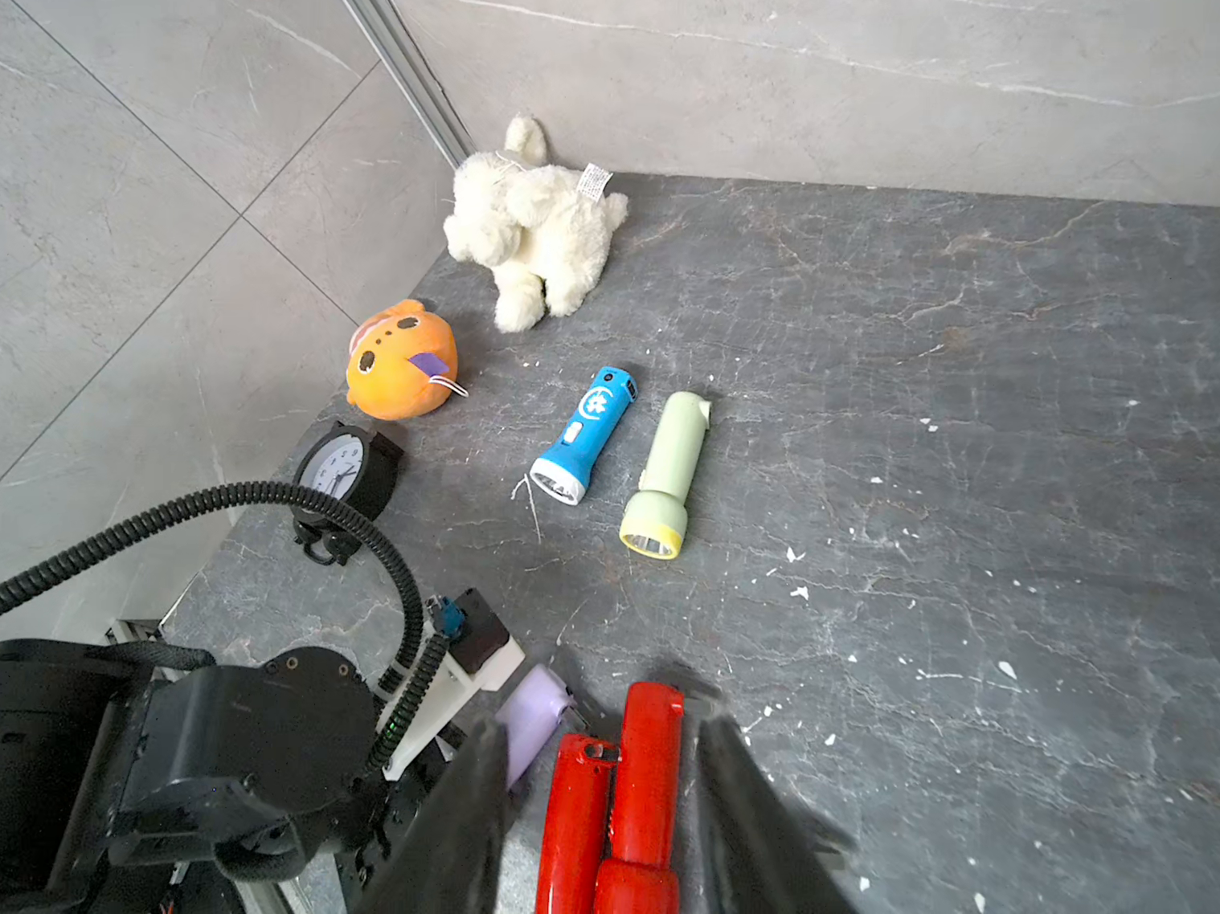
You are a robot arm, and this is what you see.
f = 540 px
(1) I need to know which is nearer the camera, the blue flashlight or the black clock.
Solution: the blue flashlight
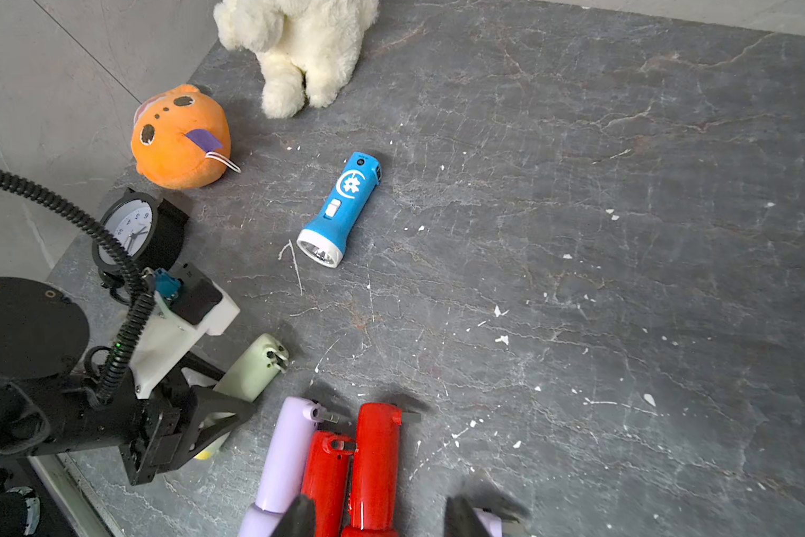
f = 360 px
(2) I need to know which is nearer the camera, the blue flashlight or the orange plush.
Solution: the blue flashlight
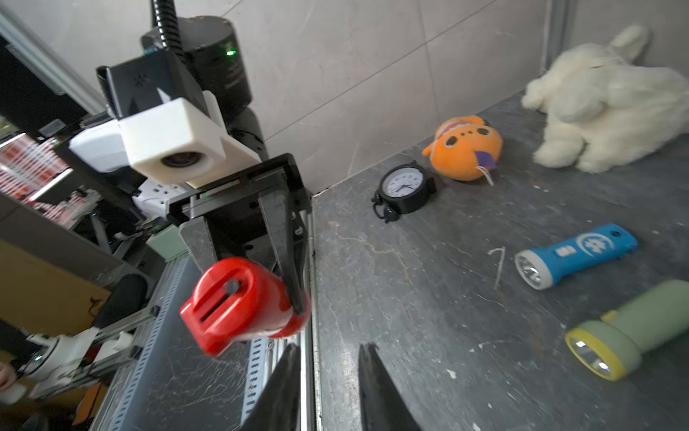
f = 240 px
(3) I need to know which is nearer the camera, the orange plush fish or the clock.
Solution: the orange plush fish
